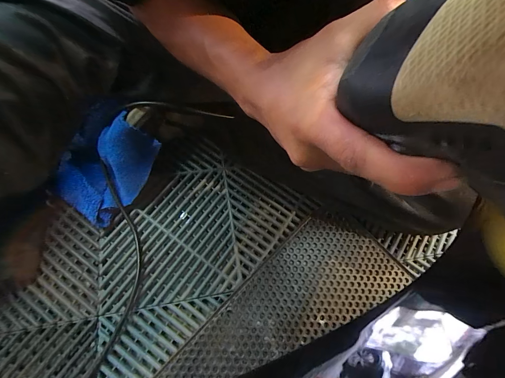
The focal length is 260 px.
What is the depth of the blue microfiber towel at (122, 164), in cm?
38.5
